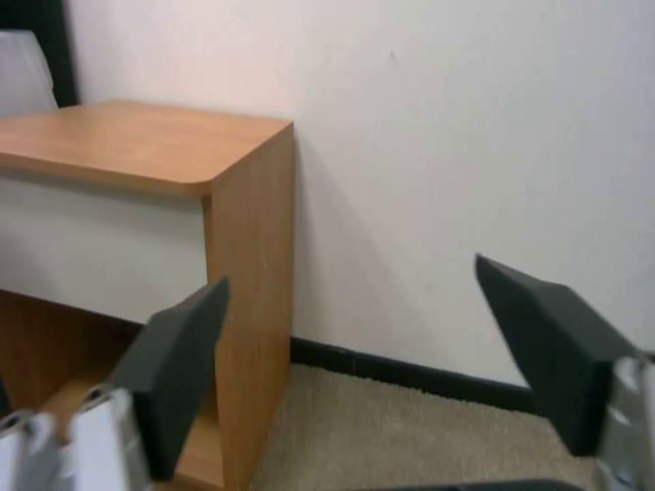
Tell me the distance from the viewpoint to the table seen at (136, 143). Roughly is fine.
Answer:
436mm, roughly.
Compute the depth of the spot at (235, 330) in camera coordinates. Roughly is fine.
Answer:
It's about 458mm away.
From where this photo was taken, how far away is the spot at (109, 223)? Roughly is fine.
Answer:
390mm.
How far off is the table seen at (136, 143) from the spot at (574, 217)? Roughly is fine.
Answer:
That's roughly 729mm.
